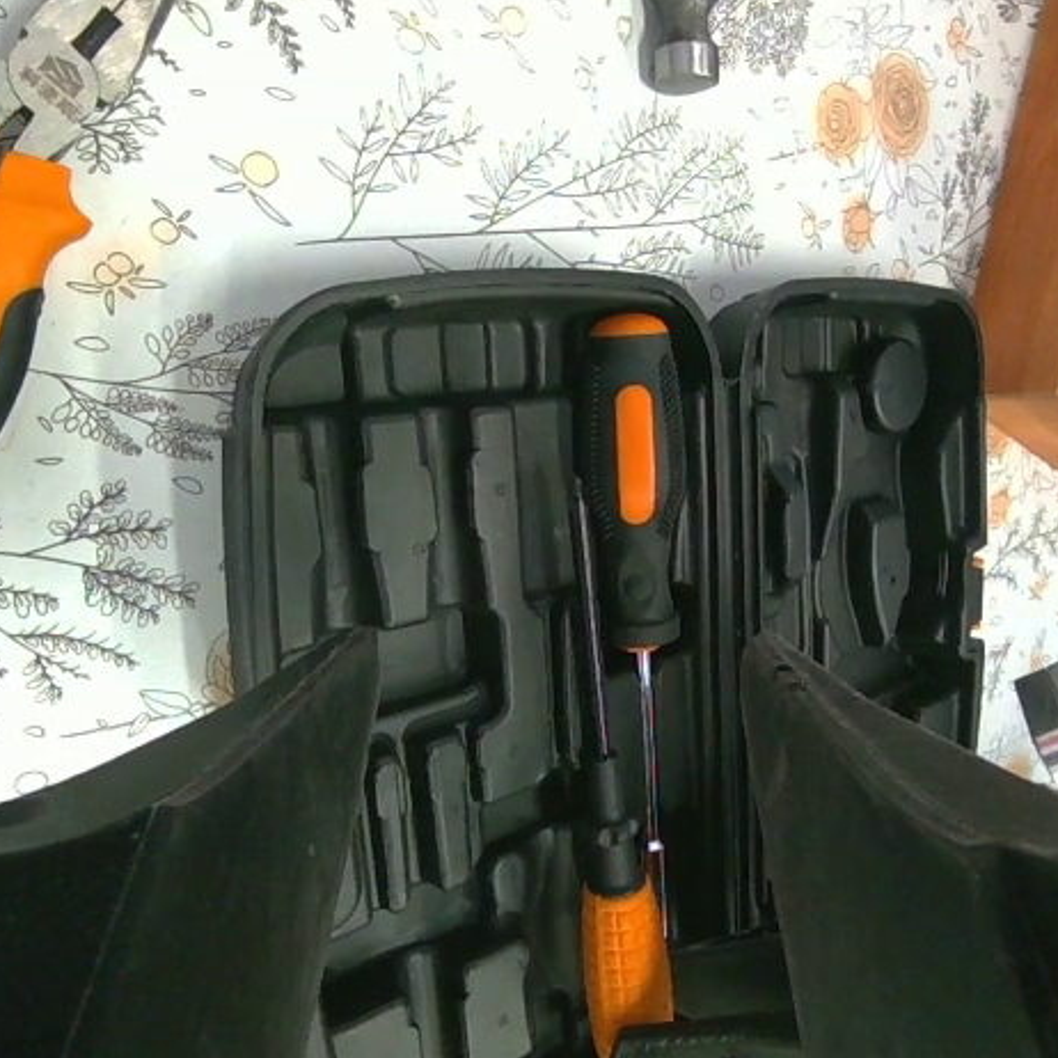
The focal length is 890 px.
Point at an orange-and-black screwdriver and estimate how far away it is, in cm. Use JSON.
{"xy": [630, 440], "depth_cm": 24.7}
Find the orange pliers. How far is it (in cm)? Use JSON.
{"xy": [72, 67], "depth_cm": 17.2}
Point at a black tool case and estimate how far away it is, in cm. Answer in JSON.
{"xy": [401, 452], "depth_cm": 21.4}
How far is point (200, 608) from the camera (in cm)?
21.4
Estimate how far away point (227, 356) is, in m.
0.211
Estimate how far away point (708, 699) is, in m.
0.285
